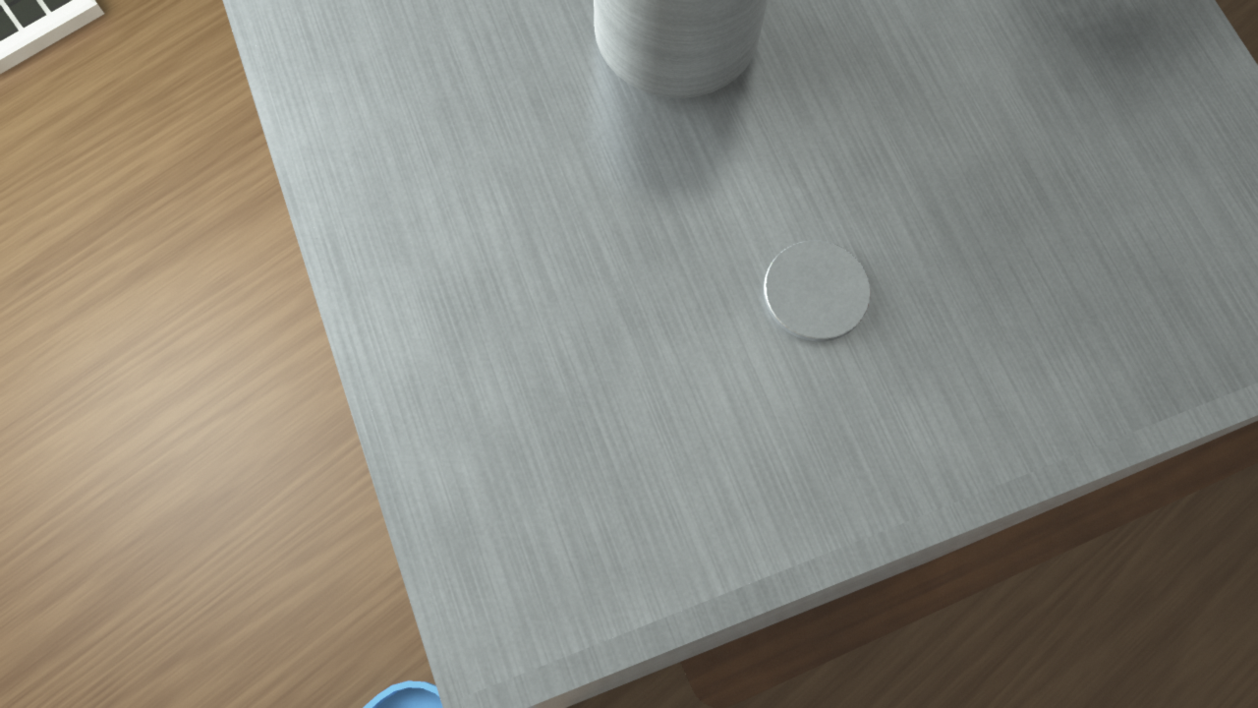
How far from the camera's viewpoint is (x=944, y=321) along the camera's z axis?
0.22 metres

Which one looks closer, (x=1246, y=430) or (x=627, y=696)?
(x=627, y=696)

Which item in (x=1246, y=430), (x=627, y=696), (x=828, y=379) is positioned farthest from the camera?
(x=1246, y=430)

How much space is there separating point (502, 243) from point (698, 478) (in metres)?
0.07

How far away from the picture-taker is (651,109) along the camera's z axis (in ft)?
0.76

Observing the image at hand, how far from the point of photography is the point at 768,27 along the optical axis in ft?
0.79

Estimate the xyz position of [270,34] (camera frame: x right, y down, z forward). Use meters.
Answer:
(-0.081, -0.072, 0.237)

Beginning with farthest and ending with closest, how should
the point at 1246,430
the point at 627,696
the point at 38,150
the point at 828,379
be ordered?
1. the point at 38,150
2. the point at 1246,430
3. the point at 627,696
4. the point at 828,379

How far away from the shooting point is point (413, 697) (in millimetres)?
534

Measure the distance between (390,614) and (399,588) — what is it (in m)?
0.01

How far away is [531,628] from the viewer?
0.645 ft

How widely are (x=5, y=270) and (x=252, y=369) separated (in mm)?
161

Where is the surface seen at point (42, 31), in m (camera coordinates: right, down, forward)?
(-0.362, -0.199, 0.642)

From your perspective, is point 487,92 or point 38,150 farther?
point 38,150

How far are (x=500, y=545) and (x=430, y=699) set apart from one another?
36.8cm

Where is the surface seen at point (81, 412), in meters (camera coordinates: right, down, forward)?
(-0.305, 0.033, 0.581)

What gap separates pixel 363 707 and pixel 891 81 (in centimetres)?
42.0

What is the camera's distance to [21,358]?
23.23 inches

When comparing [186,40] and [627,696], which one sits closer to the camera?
[627,696]

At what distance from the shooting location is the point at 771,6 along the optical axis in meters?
0.24

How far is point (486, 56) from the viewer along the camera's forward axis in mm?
236

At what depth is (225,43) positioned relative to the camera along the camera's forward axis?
65.7 centimetres

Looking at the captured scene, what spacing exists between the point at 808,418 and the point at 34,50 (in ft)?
2.07
